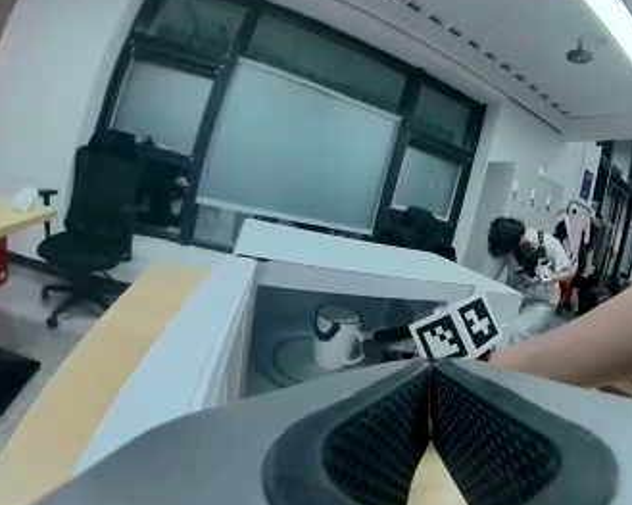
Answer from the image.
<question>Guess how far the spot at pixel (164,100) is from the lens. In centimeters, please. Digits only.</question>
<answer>234</answer>
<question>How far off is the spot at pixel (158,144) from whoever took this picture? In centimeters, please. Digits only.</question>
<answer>243</answer>
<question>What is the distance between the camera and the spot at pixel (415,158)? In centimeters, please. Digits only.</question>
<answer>282</answer>
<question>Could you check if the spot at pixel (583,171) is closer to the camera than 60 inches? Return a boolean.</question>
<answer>False</answer>
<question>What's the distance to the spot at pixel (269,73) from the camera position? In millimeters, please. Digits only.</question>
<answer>2424</answer>
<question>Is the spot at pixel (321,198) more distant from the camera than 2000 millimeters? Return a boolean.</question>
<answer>True</answer>
